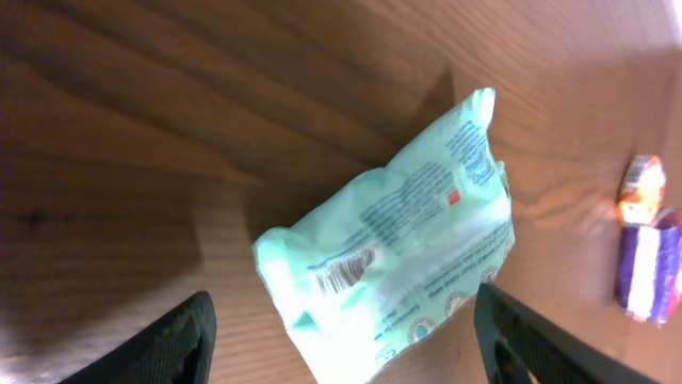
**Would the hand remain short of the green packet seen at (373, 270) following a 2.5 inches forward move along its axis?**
No

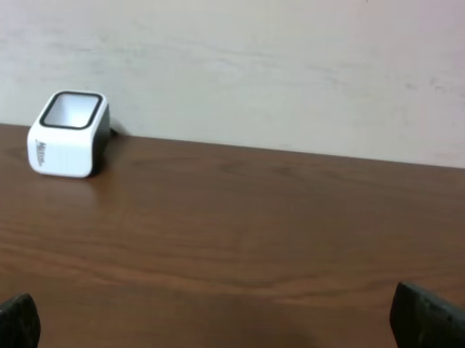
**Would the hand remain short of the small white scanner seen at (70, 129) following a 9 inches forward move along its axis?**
Yes

